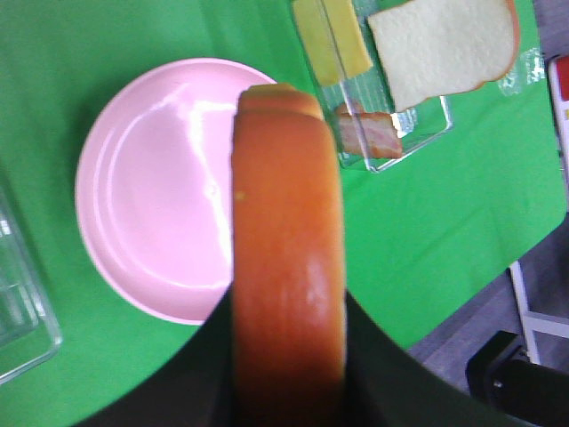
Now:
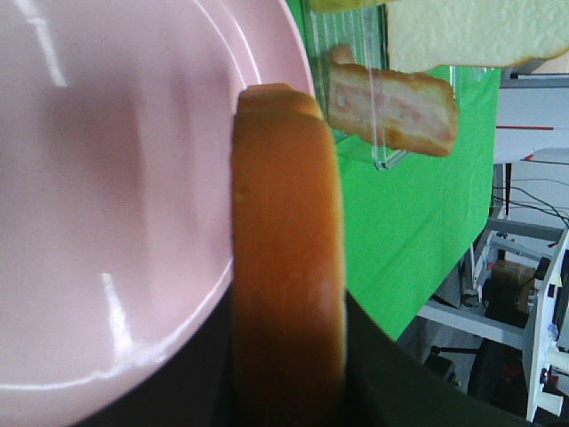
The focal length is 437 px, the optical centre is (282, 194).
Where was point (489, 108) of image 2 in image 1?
[539, 114]
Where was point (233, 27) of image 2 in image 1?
hidden
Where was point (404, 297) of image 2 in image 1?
[456, 278]
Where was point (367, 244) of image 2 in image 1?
[402, 231]
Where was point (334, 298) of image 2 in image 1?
moved
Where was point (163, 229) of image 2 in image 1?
hidden
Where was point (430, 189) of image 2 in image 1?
[470, 188]
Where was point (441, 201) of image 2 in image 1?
[488, 198]
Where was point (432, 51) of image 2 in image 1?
[419, 89]
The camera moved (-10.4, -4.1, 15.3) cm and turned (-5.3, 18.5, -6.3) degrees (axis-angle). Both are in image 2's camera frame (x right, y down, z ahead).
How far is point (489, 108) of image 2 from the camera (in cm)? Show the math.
In image 1: (539, 114)
Lens distortion: small
Corrected for the turn = (539, 114) rotated by (5.3, -18.5, 6.3) degrees = (386, 102)
Parallax in x = 386 - 489 = -103 px
Pixels from centre = 386 - 282 = 104 px
Depth = (focal length · move right - pixels from centre · move ahead) / parallax = (437 · (-10.4) - 104 · 15.3) / (-103) = (-4544.8 - 1591.2) / (-103) = -6136 / (-103) = 59.6 cm
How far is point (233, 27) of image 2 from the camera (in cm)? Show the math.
In image 1: hidden, so can't triangulate
Depth ≈ 19.9 cm
